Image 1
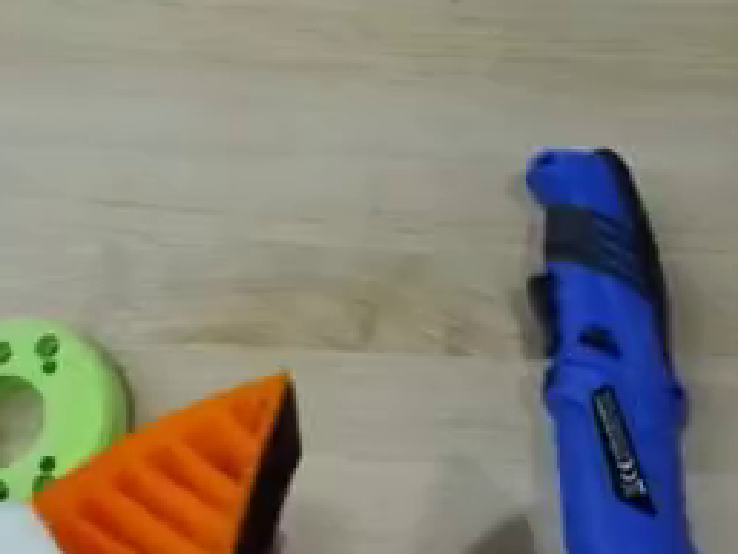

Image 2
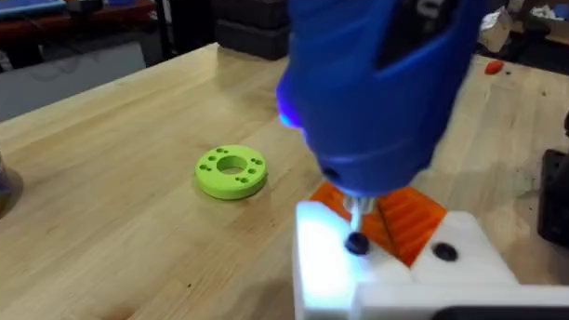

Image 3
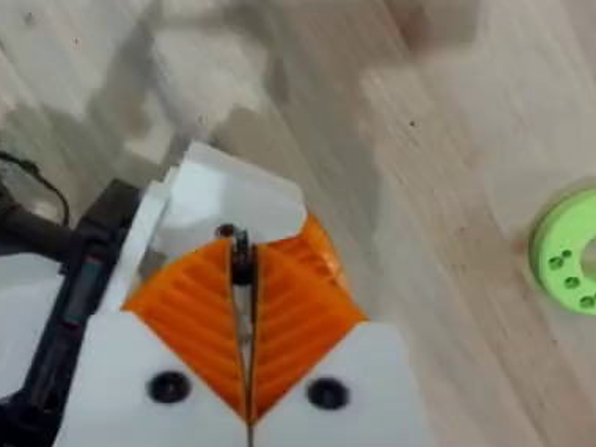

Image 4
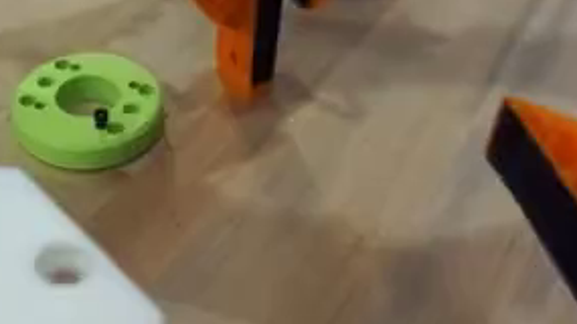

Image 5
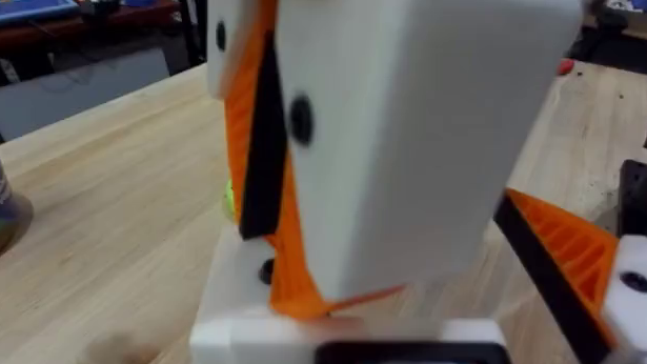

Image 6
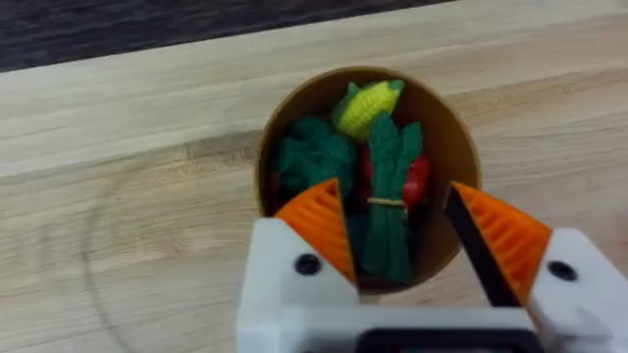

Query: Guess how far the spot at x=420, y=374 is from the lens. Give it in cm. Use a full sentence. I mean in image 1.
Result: Measured from the camera, the spot at x=420, y=374 is 44.0 cm away.
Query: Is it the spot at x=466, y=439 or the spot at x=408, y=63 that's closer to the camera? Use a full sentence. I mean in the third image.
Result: Of the spot at x=466, y=439 and the spot at x=408, y=63, nearest the camera position is the spot at x=408, y=63.
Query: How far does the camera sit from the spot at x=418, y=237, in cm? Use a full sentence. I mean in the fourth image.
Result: The spot at x=418, y=237 lies at roughly 39.7 cm from the camera.
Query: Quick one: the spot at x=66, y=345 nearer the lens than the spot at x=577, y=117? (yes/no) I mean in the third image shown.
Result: Yes.
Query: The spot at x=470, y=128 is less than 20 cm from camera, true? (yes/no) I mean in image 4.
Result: No.
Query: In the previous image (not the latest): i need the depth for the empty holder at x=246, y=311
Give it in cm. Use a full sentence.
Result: The z-distance from the camera to the empty holder at x=246, y=311 is 12.8 cm.
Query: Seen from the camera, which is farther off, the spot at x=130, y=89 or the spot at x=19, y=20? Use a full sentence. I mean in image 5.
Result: Checking the spot at x=130, y=89 against the spot at x=19, y=20, the farther from the camera turns out to be the spot at x=130, y=89.
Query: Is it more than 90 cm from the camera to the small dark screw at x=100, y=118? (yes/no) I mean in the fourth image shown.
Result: No.
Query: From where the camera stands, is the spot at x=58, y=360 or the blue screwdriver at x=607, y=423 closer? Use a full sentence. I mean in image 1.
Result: Between the spot at x=58, y=360 and the blue screwdriver at x=607, y=423, the one closer to the camera is the blue screwdriver at x=607, y=423.
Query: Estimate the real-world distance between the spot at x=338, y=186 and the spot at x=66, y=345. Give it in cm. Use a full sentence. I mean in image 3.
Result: distance from the spot at x=338, y=186 to the spot at x=66, y=345 is roughly 23.5 cm
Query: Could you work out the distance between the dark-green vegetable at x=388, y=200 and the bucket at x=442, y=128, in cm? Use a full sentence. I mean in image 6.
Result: From the dark-green vegetable at x=388, y=200 to the bucket at x=442, y=128 it is 6.3 cm.
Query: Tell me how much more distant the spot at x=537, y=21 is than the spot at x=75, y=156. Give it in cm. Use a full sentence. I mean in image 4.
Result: The spot at x=537, y=21 is farther from the camera than the spot at x=75, y=156 by 17.8 cm.
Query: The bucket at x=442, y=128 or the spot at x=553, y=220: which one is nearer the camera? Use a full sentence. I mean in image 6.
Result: The nearer to the camera, of the bucket at x=442, y=128 and the spot at x=553, y=220, is the bucket at x=442, y=128.
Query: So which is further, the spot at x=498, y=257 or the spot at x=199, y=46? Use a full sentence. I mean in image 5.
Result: Depth comparison of the spot at x=498, y=257 and the spot at x=199, y=46: the farther is the spot at x=199, y=46.
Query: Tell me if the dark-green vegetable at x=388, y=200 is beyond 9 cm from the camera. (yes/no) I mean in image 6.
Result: Yes.
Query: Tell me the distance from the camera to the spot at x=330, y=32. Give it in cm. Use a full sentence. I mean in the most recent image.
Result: The range from the camera to the spot at x=330, y=32 is 32.2 cm.
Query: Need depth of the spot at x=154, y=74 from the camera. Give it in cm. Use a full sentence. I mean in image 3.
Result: In camera coordinates, the spot at x=154, y=74 has a depth of 37.9 cm.
